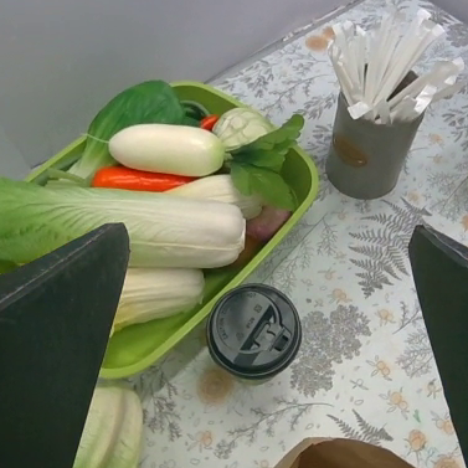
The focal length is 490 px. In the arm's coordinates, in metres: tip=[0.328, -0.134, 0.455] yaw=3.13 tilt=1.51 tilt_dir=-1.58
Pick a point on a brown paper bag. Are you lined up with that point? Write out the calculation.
Brown paper bag: pixel (314, 453)
Spot straight below the gripper: (257, 445)
Gap right in the image ≈ 0.027 m
Gap up in the image ≈ -0.042 m
Image right, in the arm's axes = (cos(yaw), sin(yaw)) = (cos(3.13), sin(3.13)) = (-1.000, 0.012)
Image up, in the arm's axes = (-sin(yaw), cos(yaw)) = (-0.012, -1.000)
Move = gap right · image right + gap up · image up = 0.027 · (-1.000, 0.012) + (-0.042) · (-0.012, -1.000) = (-0.026, 0.042) m
Goal = tip + move = (0.328, -0.134) + (-0.026, 0.042) = (0.302, -0.092) m
Distance to move = √((-0.026)² + 0.042²) = 0.049 m
Lined up (within 0.02 m)? 0.049 ≥ 0.02, so no
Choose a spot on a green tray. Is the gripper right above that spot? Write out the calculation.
Green tray: pixel (140, 344)
Spot straight below the gripper: (257, 445)
Gap right in the image ≈ -0.132 m
Gap up in the image ≈ 0.096 m
Image right, in the arm's axes = (cos(yaw), sin(yaw)) = (cos(3.13), sin(3.13)) = (-1.000, 0.012)
Image up, in the arm's axes = (-sin(yaw), cos(yaw)) = (-0.012, -1.000)
Move = gap right · image right + gap up · image up = -0.132 · (-1.000, 0.012) + 0.096 · (-0.012, -1.000) = (0.131, -0.098) m
Goal = tip + move = (0.328, -0.134) + (0.131, -0.098) = (0.459, -0.232) m
Distance to move = √(0.131² + (-0.098)²) = 0.164 m
Lined up (within 0.02 m)? 0.164 ≥ 0.02, so no
